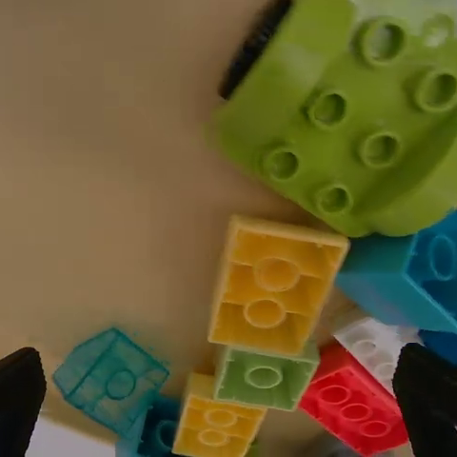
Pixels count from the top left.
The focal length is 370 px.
larger camera distance the red brick near 353,400 or the blue brick near 420,271: the red brick
grip width for the teal brick near 111,376: 4.4 cm
viewer distance to the small light green brick near 265,376: 14.0 cm
